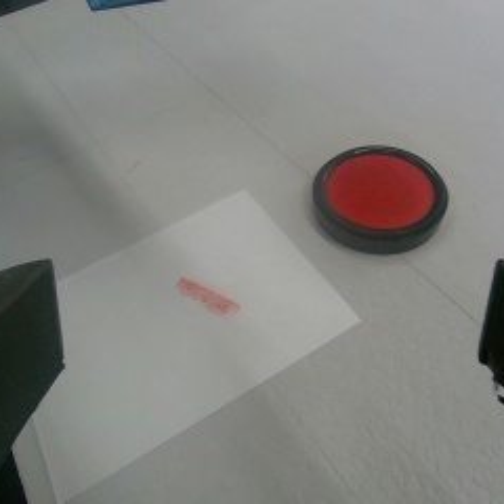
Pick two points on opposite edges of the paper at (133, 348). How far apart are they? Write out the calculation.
Physical span ≈ 14.1 cm
Edge pixels: (42, 404), (295, 250)
Apparent span = √((295 − 42)² + (404 − 250)²) = 296 px
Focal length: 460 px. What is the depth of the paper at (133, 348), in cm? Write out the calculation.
Distance from the camera = focal length × physical span / apparent span = 460 × 14.1 / 296 = 21.9 cm
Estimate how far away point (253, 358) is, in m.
0.206
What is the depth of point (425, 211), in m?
0.229
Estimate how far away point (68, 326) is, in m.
0.227
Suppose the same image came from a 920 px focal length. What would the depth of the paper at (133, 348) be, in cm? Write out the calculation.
Distance from the camera = focal length × physical span / apparent span = 920 × 14.1 / 296 = 43.8 cm
